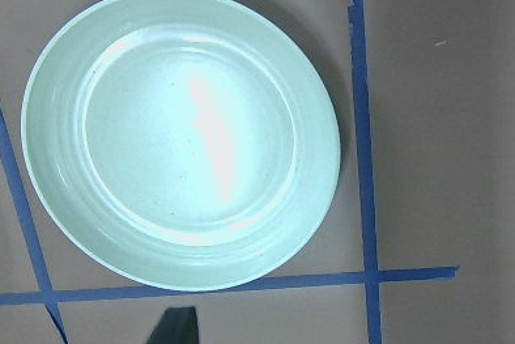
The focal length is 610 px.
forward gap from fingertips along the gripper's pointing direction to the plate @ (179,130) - 0.24 m.
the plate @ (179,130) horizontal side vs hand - Left.
